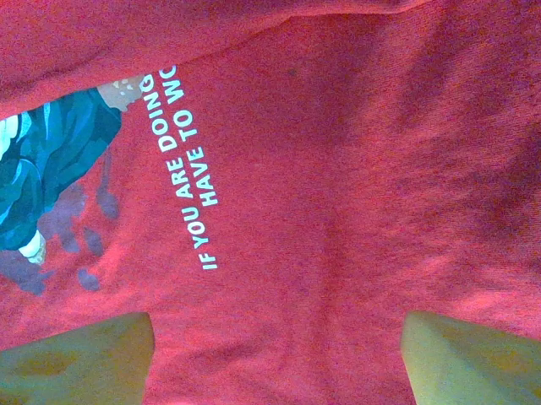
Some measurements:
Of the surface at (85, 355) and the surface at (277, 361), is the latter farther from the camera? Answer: Yep
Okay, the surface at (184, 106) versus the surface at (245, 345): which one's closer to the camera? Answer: Closer: the surface at (184, 106)
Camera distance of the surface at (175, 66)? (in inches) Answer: The camera is 5.6 in from the surface at (175, 66).
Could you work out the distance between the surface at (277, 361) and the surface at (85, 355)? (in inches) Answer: The distance is about 4.6 in.
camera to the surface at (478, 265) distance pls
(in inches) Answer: Somewhere near 4.6 in.
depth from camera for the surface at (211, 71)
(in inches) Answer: It's 5.4 in away.
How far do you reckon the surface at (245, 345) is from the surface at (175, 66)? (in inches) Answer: 5.5 in or so.
